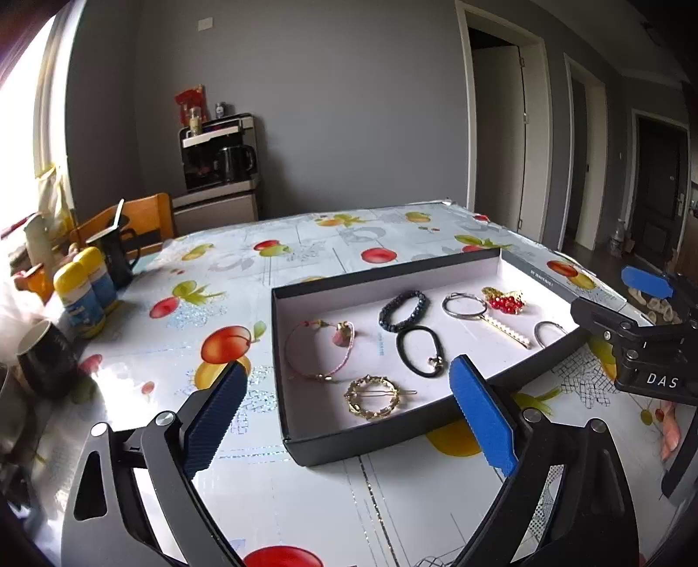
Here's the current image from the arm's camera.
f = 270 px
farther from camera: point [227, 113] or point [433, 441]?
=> point [227, 113]
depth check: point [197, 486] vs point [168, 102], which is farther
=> point [168, 102]
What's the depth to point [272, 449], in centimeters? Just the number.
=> 15.3
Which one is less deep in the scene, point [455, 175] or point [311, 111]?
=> point [311, 111]
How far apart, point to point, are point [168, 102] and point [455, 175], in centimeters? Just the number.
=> 174.5
